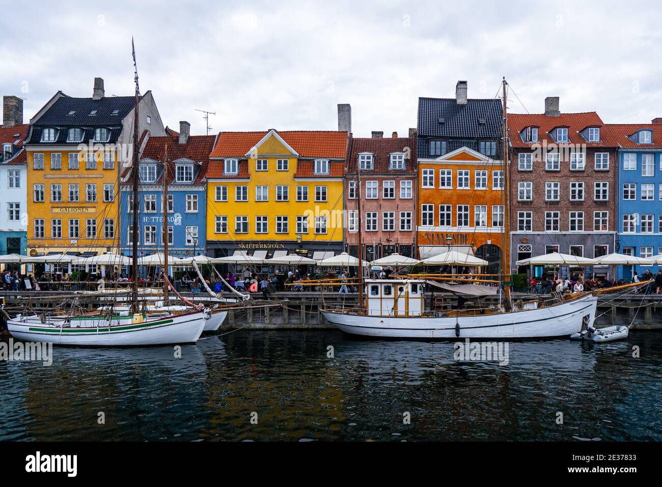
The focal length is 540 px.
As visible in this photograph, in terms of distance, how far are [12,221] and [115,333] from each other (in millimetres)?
30369

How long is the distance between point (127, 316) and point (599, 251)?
38.8m

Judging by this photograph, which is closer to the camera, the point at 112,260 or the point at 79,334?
the point at 79,334

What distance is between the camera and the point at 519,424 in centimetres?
1542

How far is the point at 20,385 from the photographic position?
19844 mm

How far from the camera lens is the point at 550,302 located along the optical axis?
30.6m

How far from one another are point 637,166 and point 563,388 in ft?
117

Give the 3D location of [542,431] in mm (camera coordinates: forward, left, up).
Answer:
(14859, -5847, -5199)

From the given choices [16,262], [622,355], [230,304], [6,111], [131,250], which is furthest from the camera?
[6,111]

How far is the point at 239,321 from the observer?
3481 centimetres

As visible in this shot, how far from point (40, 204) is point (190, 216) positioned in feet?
47.4

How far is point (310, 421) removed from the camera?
15.6 metres

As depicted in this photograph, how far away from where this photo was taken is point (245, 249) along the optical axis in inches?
1907

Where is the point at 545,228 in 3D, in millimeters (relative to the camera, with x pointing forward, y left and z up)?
(47219, -18847, 1274)

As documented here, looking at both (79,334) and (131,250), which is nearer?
(79,334)

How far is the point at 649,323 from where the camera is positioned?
32.7 metres

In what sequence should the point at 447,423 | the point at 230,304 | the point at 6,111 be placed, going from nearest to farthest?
1. the point at 447,423
2. the point at 230,304
3. the point at 6,111

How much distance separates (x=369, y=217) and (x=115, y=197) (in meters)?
23.5

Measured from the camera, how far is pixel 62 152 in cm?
5053

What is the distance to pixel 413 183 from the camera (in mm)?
48000

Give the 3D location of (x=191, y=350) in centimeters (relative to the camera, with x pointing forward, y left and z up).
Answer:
(2734, 708, -542)

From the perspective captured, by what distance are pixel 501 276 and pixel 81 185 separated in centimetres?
3904

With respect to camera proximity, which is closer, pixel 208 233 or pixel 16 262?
pixel 16 262
